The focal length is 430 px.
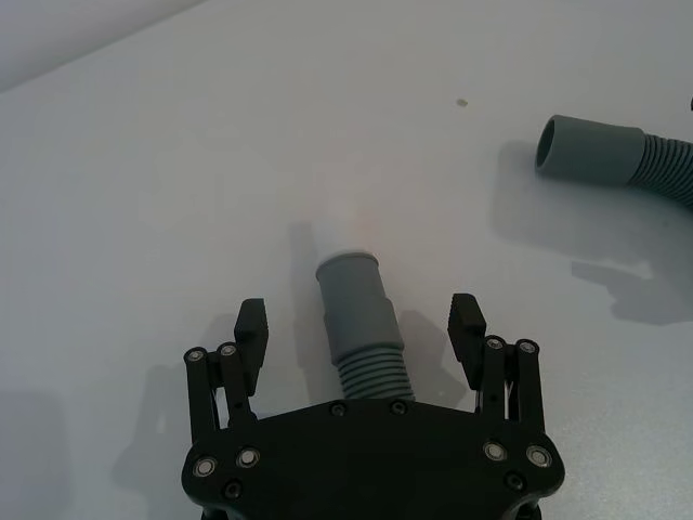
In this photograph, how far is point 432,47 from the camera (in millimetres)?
259

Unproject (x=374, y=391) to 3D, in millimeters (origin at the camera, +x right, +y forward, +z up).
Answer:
(10, 145, -44)

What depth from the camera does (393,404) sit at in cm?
10.7

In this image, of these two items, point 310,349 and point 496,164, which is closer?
point 310,349

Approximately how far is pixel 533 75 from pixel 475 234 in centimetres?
13.8

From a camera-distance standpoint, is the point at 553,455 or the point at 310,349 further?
the point at 310,349

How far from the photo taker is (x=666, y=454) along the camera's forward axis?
6.23 inches

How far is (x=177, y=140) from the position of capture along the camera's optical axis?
0.212 meters

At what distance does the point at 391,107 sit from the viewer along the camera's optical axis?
227mm

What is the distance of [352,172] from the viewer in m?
0.204

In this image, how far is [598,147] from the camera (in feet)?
0.669

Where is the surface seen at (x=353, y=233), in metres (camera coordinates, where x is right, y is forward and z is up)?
(0.004, 0.187, 0.012)

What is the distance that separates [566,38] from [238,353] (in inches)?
12.04

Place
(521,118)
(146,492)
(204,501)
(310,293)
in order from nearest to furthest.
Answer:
(204,501) → (146,492) → (310,293) → (521,118)

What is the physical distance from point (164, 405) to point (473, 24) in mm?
288

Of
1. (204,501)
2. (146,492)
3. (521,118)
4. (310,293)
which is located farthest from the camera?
(521,118)

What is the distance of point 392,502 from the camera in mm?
86

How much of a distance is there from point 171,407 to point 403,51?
0.742 feet

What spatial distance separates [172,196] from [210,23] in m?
0.129

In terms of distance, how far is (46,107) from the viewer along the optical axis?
0.220 m

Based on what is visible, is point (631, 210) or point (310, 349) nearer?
point (310, 349)

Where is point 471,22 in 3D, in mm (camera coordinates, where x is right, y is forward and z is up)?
(84, 281, 159)

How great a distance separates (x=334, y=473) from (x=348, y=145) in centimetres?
15.9
